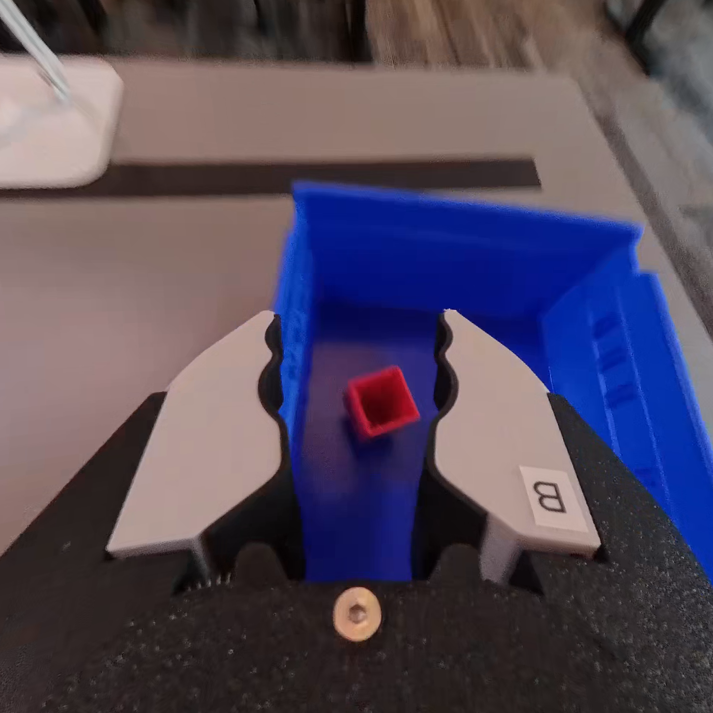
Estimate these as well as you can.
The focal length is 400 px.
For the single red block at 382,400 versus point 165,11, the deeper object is point 165,11.
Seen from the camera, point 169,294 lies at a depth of 0.31 m.
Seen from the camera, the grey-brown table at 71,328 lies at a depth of 0.29 m.
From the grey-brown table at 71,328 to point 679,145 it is 2.08 m.
